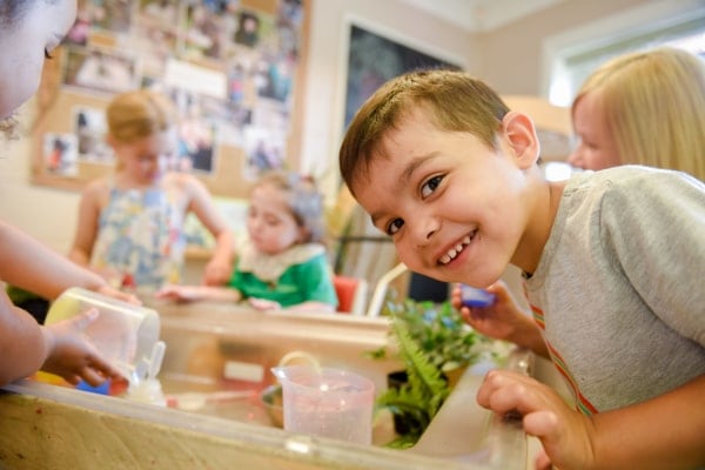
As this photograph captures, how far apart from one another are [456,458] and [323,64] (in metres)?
2.99

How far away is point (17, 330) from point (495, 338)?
0.74m

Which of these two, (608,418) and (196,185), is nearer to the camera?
(608,418)

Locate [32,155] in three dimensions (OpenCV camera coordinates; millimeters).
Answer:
(-1349, -334, 2205)

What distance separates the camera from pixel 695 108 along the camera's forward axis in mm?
966

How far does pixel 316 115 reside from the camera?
10.1 feet

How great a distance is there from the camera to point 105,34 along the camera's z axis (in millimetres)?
2344

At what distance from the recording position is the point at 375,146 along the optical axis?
638 mm

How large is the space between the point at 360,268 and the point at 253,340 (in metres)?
1.25

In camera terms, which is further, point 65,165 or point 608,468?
point 65,165

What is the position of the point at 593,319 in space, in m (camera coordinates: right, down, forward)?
(0.27, 0.09, 0.58)

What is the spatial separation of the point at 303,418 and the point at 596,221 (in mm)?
392

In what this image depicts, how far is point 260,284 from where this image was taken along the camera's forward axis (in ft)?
5.49

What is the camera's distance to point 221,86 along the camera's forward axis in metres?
2.72

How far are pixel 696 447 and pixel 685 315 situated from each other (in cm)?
12

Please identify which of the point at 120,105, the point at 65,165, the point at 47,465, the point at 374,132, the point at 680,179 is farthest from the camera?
the point at 65,165

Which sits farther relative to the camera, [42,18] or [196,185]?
[196,185]

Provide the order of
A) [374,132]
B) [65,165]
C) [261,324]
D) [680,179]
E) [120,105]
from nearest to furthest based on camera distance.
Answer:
[680,179]
[374,132]
[261,324]
[120,105]
[65,165]

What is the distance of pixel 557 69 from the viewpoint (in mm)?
3332

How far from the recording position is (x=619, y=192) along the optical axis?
54cm

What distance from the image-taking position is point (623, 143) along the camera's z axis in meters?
1.02

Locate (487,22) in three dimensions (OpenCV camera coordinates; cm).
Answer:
(98, -154, 379)

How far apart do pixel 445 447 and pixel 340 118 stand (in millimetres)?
2871
